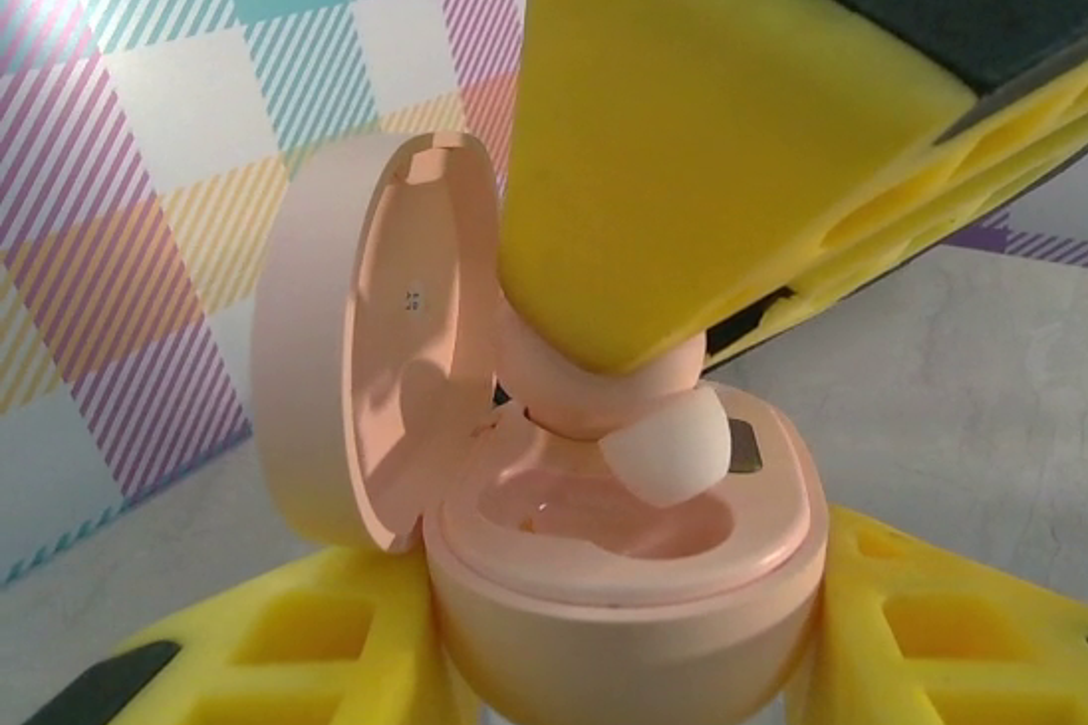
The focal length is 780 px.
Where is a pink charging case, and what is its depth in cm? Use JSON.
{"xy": [602, 614], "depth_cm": 5.9}
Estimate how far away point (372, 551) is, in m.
0.073
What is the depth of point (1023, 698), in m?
0.055
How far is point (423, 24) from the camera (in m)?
0.633
